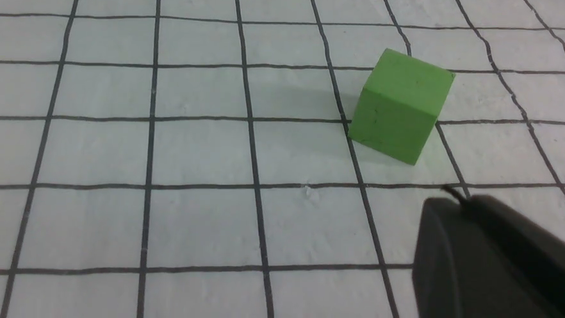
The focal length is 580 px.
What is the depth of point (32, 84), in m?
0.322
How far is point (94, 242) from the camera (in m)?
0.253
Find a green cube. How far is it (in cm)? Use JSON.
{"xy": [400, 107], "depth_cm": 27.9}
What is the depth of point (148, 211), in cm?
26.8
